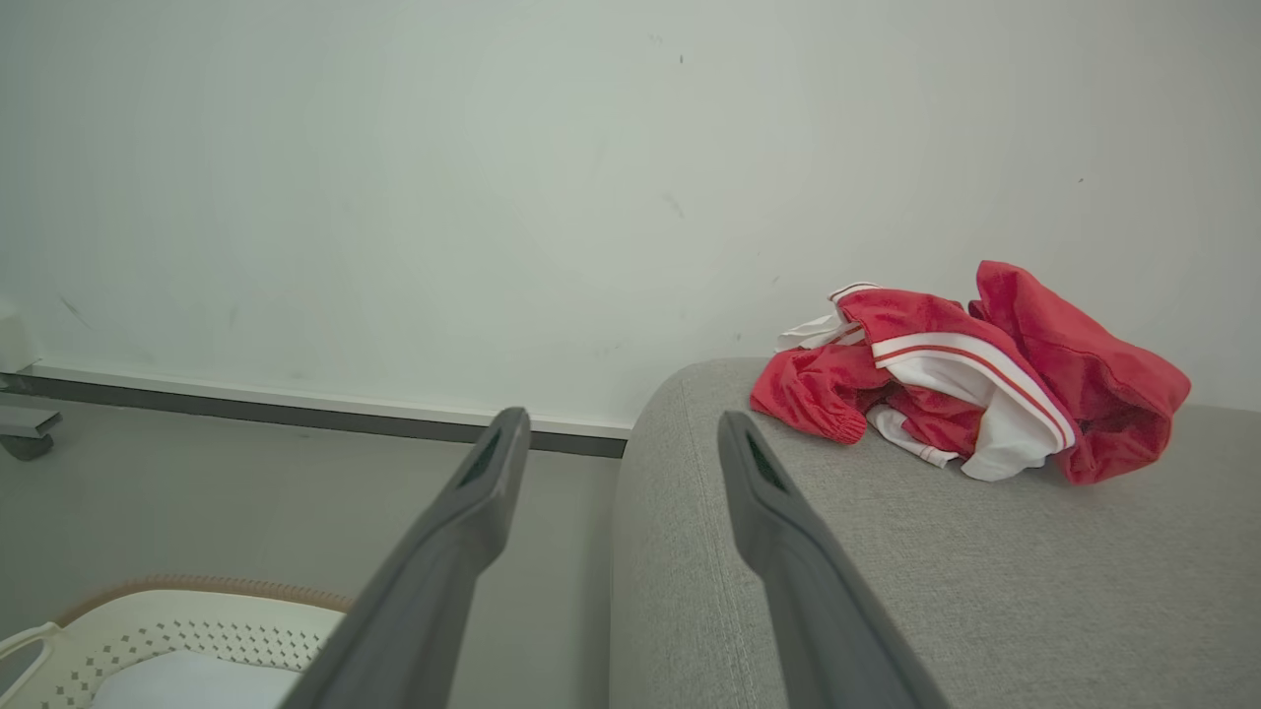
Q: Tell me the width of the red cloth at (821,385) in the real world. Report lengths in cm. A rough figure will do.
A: 8 cm
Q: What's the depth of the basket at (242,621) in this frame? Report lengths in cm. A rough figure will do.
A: 42 cm
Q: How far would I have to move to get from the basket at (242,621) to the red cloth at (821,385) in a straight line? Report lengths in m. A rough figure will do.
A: 0.53 m
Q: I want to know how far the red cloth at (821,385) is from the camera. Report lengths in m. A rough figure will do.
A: 0.34 m
